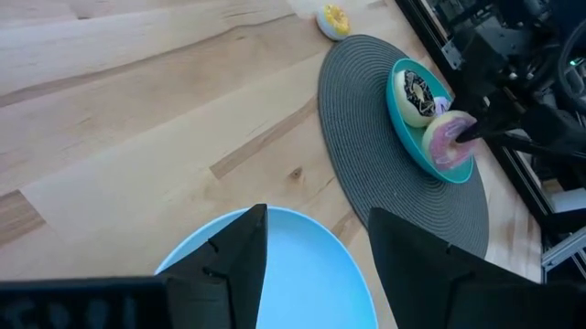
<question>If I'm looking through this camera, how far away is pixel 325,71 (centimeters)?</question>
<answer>Approx. 36.4 centimeters.</answer>
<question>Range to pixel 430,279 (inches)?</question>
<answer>Approx. 2.7 inches.</answer>
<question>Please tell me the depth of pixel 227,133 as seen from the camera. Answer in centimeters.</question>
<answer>Approx. 24.9 centimeters.</answer>
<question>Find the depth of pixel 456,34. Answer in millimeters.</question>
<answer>Approx. 603 millimeters.</answer>
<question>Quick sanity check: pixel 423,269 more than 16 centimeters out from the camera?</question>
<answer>No.</answer>
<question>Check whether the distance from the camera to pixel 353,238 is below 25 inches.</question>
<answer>Yes.</answer>
